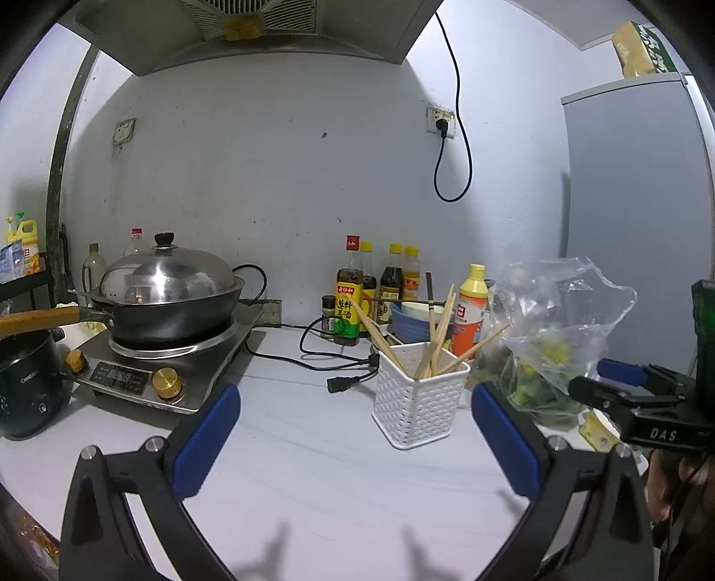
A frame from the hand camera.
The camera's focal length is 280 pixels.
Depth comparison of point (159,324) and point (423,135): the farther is point (423,135).
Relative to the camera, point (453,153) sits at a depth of 68.6 cm.
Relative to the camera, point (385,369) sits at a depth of 36.4 cm.
